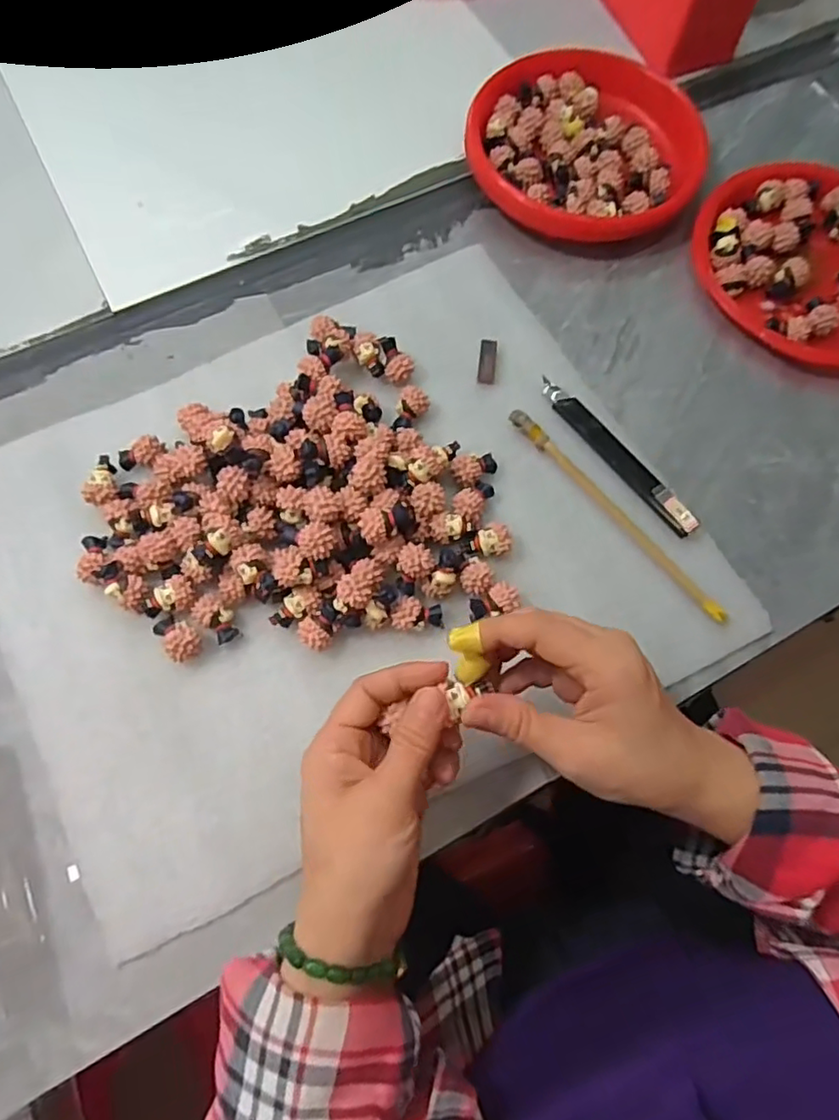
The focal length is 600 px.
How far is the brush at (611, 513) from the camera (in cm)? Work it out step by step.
Edges: (512, 410), (726, 624)
Real size parallel to the image plane ≈ 18.9 cm
Size in the image = sqrt((726 - 512)^2 + (624 - 410)^2) = 303 px
Distance from the camera = focal length * real size / size in the image = 600 * 18.9 / 303 = 37.4 cm
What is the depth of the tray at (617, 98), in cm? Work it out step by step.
Edges: (464, 147), (709, 147)
Real size parallel to the image plane ≈ 19.3 cm
Size in the image = 709 - 464 = 245 px
Distance from the camera = focal length * real size / size in the image = 600 * 19.3 / 245 = 47.3 cm
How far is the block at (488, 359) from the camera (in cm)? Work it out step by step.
Edges: (490, 339), (485, 386)
Real size parallel to the image plane ≈ 3.2 cm
Size in the image = sqrt((490 - 485)^2 + (386 - 339)^2) = 47 px
Distance from the camera = focal length * real size / size in the image = 600 * 3.2 / 47 = 40.9 cm
